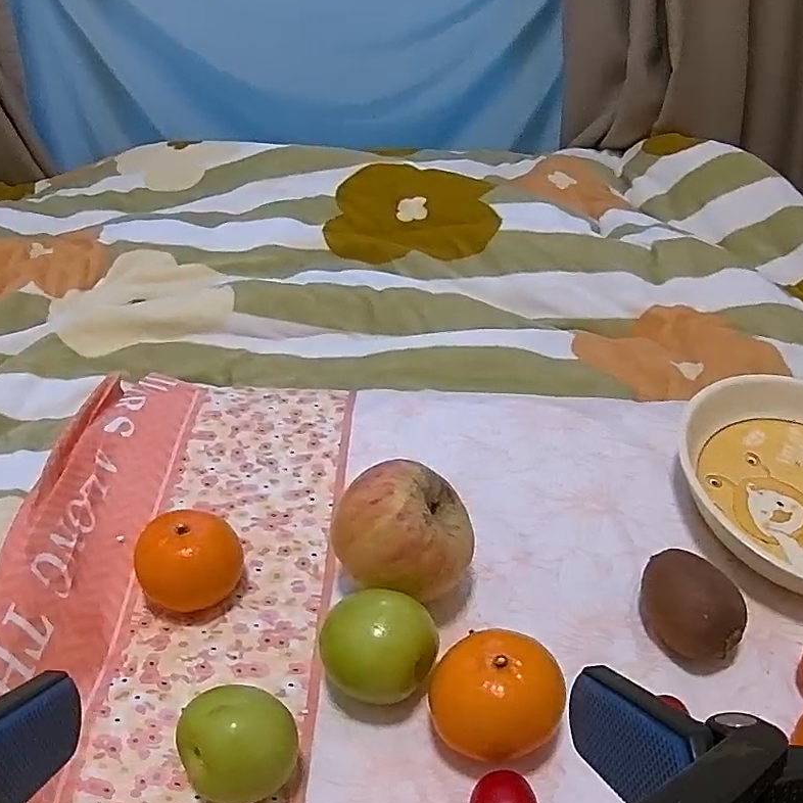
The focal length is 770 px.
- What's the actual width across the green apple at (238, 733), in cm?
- 5.2 cm
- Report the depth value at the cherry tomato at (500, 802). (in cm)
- 29.9 cm
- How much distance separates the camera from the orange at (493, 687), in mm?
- 315 mm
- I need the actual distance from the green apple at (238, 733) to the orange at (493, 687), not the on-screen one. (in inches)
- 4.3 in
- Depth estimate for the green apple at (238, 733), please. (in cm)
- 30.9 cm
